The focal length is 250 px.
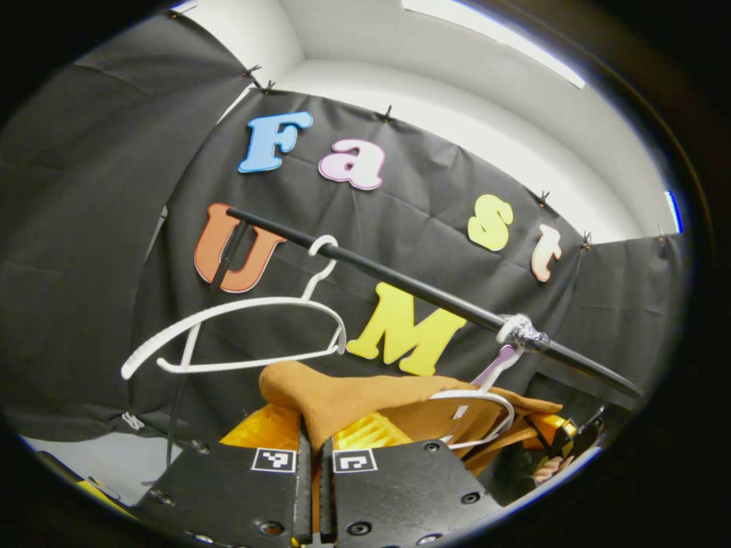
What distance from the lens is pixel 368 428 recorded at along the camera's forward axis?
0.293ft

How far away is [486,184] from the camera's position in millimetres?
760

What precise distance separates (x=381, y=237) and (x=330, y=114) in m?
0.544

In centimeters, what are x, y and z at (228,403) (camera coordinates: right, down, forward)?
(-47.0, 53.7, 65.2)

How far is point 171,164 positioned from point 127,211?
0.764ft

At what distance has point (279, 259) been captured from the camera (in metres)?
0.672

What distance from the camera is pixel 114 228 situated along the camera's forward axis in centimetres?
43.2

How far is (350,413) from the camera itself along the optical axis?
0.321 feet

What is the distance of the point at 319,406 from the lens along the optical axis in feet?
0.312

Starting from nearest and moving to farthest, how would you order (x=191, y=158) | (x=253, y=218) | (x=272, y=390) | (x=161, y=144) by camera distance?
(x=272, y=390) → (x=253, y=218) → (x=161, y=144) → (x=191, y=158)

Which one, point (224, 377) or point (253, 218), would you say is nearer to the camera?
point (253, 218)

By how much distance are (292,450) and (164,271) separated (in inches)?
33.65

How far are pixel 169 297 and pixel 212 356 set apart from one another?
278 mm

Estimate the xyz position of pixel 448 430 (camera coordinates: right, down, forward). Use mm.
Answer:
(91, 168, 180)

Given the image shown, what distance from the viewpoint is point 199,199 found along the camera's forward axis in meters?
0.618

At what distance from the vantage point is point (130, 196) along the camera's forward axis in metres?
0.448

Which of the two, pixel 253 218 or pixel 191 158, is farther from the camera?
pixel 191 158

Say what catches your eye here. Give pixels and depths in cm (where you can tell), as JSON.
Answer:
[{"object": "black rail", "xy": [426, 294], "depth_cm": 21.8}, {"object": "brown garment", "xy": [358, 396]}, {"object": "empty white hanger", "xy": [236, 336]}]
